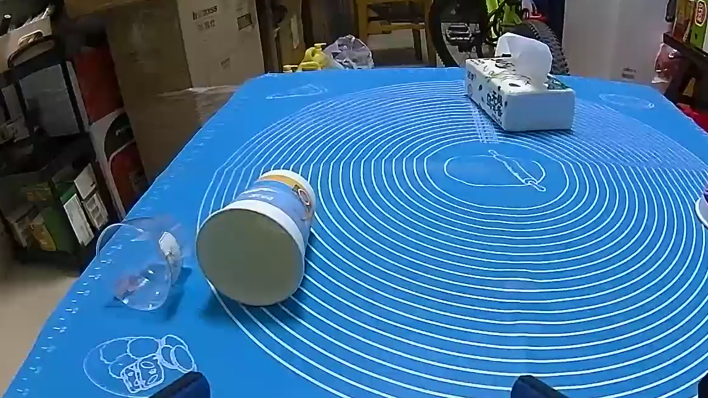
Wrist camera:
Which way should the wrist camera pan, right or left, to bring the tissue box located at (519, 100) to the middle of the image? right
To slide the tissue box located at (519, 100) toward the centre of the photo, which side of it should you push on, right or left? right
